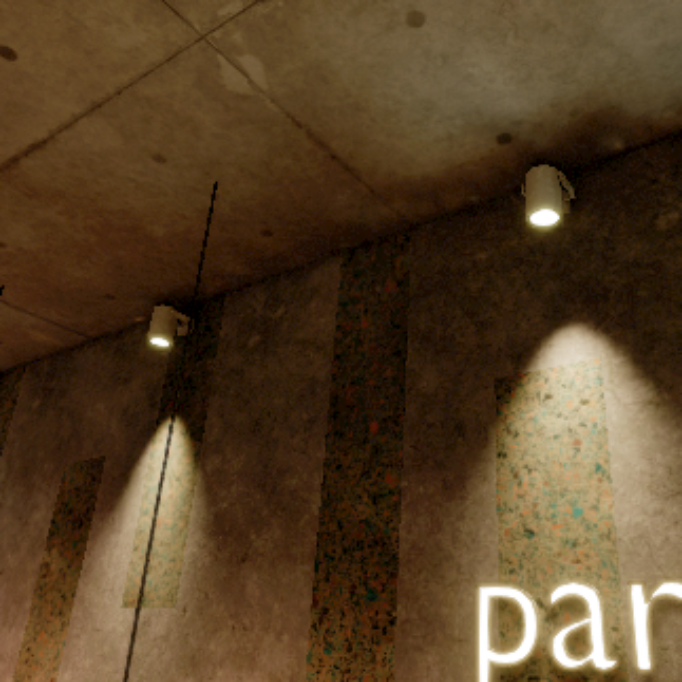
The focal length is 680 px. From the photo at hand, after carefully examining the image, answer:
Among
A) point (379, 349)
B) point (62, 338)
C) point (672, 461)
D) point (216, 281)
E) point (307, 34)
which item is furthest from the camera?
point (62, 338)

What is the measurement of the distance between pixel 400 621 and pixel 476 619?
377mm

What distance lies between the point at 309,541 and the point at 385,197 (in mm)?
1814

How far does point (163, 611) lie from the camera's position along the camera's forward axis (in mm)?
3895

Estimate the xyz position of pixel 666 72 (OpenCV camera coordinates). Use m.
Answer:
(1.32, -1.08, 2.65)

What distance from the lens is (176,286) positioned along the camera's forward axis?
4634 millimetres

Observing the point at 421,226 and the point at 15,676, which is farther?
the point at 15,676

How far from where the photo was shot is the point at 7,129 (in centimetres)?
337

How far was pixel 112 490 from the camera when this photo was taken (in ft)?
15.2

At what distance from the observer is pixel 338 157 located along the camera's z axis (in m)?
3.31

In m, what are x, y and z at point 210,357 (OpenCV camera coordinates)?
(-0.83, 0.12, 4.53)

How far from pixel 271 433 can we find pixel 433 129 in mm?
1883

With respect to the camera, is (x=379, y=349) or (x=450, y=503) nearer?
(x=450, y=503)

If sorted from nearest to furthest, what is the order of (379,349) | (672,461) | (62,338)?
(672,461)
(379,349)
(62,338)

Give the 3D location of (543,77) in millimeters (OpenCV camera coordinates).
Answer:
(842, -1078, 2736)

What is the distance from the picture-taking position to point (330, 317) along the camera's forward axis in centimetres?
394

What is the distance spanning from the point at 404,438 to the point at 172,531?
1688mm

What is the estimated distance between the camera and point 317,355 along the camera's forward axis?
3.89 m

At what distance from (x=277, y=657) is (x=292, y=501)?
29.8 inches

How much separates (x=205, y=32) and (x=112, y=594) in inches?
128

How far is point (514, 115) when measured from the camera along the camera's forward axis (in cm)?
294

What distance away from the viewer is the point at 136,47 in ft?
9.31

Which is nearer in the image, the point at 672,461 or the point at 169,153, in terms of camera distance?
the point at 672,461
